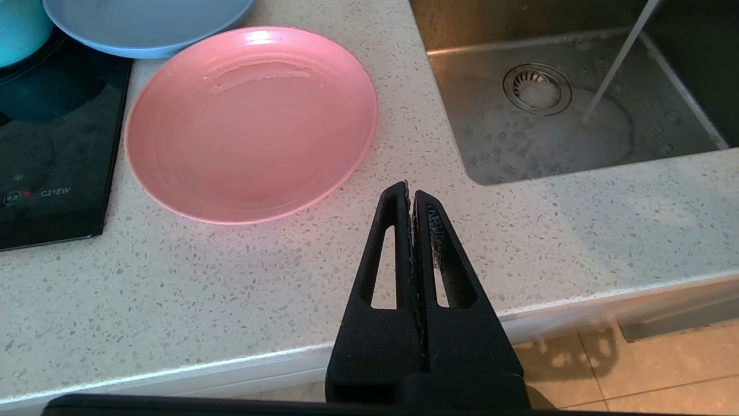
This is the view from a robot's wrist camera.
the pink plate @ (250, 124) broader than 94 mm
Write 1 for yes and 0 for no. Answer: 1
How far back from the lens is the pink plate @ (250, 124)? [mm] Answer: 339 mm
